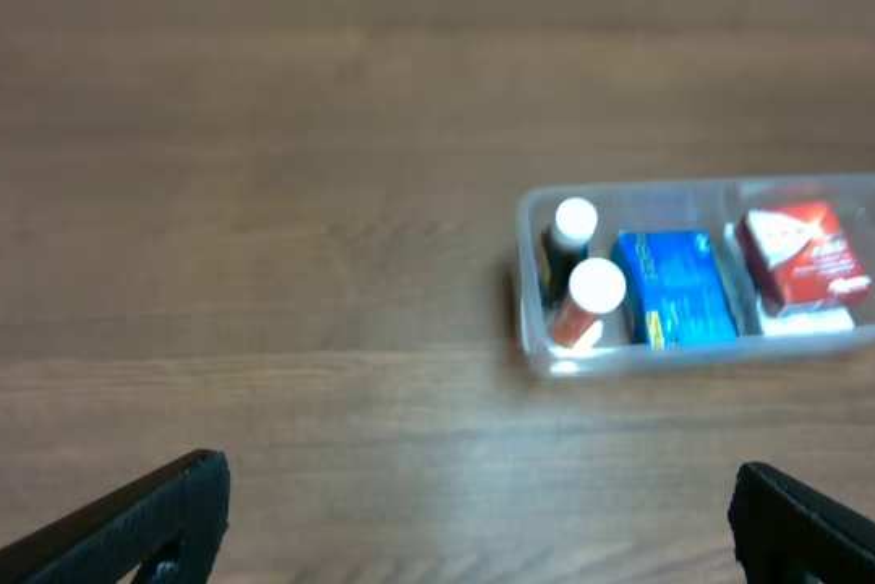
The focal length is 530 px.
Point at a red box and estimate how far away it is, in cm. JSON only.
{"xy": [806, 266], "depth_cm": 41.8}
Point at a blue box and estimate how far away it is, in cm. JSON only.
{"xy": [676, 302], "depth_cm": 43.5}
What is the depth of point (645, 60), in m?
0.589
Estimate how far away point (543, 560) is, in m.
0.392
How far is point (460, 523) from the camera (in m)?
0.397
